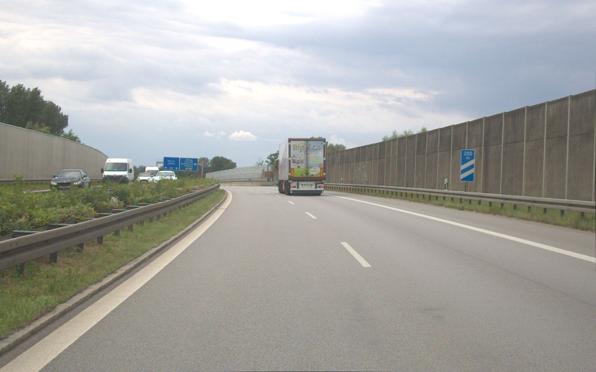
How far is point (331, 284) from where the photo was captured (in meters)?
14.5

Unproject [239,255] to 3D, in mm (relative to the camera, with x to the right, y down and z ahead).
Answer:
(-1023, 1327, 19257)

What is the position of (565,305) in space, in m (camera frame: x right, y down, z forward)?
(3.05, 1.39, 12.03)

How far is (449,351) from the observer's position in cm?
906

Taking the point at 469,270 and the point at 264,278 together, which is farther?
the point at 469,270

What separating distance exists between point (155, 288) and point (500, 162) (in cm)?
3713

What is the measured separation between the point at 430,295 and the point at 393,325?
8.82 feet

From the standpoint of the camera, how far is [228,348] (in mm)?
9242

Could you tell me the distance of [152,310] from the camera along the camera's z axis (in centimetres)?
1168

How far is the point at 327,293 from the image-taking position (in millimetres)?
13360

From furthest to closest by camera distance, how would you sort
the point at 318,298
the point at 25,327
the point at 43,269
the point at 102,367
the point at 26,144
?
the point at 26,144
the point at 43,269
the point at 318,298
the point at 25,327
the point at 102,367

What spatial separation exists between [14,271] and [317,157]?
62273 millimetres

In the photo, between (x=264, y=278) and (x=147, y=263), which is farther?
(x=147, y=263)

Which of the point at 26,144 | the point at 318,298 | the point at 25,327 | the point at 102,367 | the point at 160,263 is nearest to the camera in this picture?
the point at 102,367

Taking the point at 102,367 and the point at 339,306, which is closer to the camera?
the point at 102,367

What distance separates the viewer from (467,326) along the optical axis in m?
10.4

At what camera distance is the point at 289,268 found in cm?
1682

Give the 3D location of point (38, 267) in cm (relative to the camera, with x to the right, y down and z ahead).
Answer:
(-332, 109, 1375)

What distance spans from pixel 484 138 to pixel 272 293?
4140 cm

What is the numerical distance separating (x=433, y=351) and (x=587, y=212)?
24.1 m

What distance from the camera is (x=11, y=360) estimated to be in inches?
336

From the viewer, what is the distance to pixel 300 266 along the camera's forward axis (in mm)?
17200

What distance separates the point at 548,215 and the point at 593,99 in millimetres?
4784
